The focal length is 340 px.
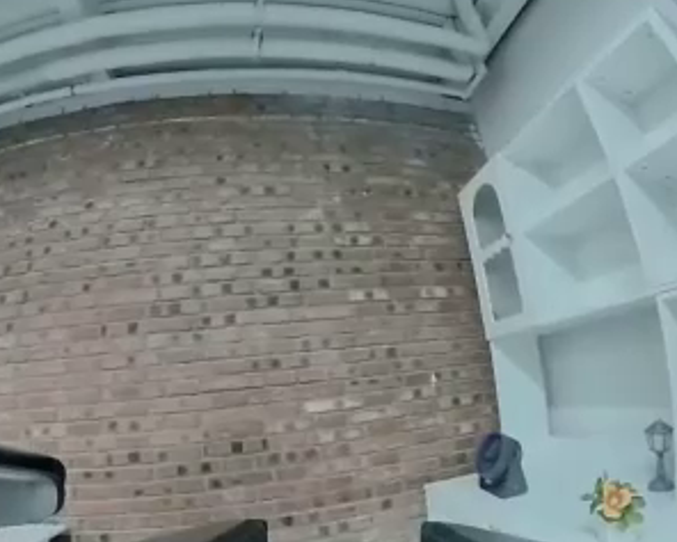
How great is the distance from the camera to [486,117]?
180.2 centimetres

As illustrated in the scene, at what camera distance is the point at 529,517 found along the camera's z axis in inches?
25.26

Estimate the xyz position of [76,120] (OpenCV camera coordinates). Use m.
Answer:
(-1.219, -0.778, 1.432)

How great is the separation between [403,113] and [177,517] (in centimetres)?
208.7

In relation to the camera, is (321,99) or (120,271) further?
(321,99)

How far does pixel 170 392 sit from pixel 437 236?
1.278 meters

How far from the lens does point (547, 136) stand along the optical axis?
3.617 feet

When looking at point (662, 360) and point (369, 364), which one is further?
point (369, 364)

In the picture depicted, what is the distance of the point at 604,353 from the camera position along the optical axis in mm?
1045

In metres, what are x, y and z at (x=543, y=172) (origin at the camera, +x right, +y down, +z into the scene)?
(0.784, -0.411, 1.265)

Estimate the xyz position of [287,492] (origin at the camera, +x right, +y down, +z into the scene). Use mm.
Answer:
(-189, 780, 1057)

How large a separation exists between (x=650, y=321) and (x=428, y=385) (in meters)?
0.832

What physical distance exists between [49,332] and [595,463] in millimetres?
2080

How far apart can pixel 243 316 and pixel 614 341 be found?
134.4 cm

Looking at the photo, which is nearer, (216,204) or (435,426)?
(435,426)

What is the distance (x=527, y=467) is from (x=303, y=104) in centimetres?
187.0

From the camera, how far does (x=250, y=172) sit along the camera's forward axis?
4.872 ft

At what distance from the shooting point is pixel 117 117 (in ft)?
4.827

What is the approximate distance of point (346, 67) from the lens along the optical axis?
1602 millimetres

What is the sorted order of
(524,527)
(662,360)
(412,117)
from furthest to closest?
(412,117) > (662,360) > (524,527)

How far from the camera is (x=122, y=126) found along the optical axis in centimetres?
145.7

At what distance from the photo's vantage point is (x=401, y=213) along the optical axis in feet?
5.127

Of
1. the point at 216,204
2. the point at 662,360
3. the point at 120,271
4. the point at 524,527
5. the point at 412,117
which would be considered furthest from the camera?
the point at 412,117
